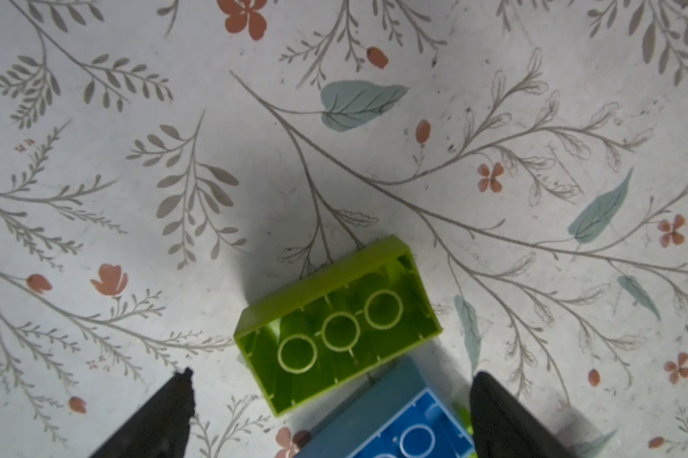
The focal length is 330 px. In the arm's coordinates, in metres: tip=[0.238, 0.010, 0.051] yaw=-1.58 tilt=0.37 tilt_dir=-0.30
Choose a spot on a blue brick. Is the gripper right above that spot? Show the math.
Blue brick: pixel (388, 445)
Going straight down, the gripper lands at: (323, 353)
Error right in the image ≈ 0.023 m
Error up in the image ≈ -0.037 m
Image right, in the arm's axes = (cos(yaw), sin(yaw)) = (cos(-1.58), sin(-1.58)) = (-0.009, -1.000)
Image up, in the arm's axes = (-sin(yaw), cos(yaw)) = (1.000, -0.009)
Move = error right * image right + error up * image up = 0.023 * (-0.009, -1.000) + (-0.037) * (1.000, -0.009) = (-0.037, -0.023) m
Goal = tip + move = (0.238, 0.010) + (-0.037, -0.023) = (0.201, -0.013) m
Distance to move = sqrt((-0.037)^2 + (-0.023)^2) = 0.044 m
Lined up (within 0.02 m)? 0.044 >= 0.02, so no
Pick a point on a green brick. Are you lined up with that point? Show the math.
Green brick: pixel (338, 323)
Going straight down, the gripper lands at: (323, 353)
Error right in the image ≈ 0.006 m
Error up in the image ≈ 0.008 m
Image right, in the arm's axes = (cos(yaw), sin(yaw)) = (cos(-1.58), sin(-1.58)) = (-0.009, -1.000)
Image up, in the arm's axes = (-sin(yaw), cos(yaw)) = (1.000, -0.009)
Move = error right * image right + error up * image up = 0.006 * (-0.009, -1.000) + 0.008 * (1.000, -0.009) = (0.008, -0.006) m
Goal = tip + move = (0.238, 0.010) + (0.008, -0.006) = (0.246, 0.004) m
Distance to move = sqrt(0.008^2 + (-0.006)^2) = 0.010 m
Lined up (within 0.02 m)? 0.010 < 0.02, so yes
